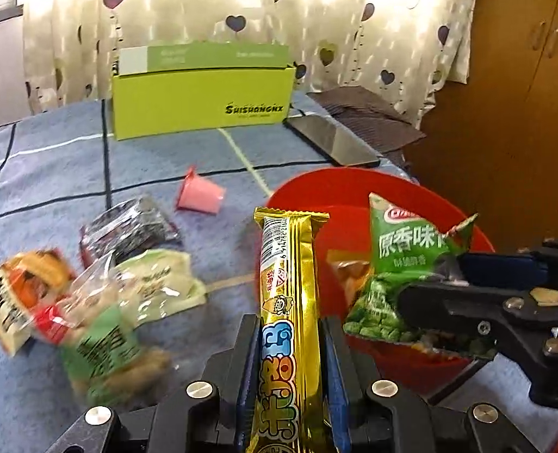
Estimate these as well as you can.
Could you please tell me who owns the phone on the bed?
I'm afraid the photo can't tell me who owns the phone.
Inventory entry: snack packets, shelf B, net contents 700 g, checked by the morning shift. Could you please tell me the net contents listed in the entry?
700 g
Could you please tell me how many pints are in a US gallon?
There are eight pints in a US gallon.
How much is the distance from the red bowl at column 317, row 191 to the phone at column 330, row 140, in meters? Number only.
0.189
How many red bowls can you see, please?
There is one red bowl.
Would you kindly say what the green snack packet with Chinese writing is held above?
The green snack packet is held above the red bowl.
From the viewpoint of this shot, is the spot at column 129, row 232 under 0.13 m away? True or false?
false
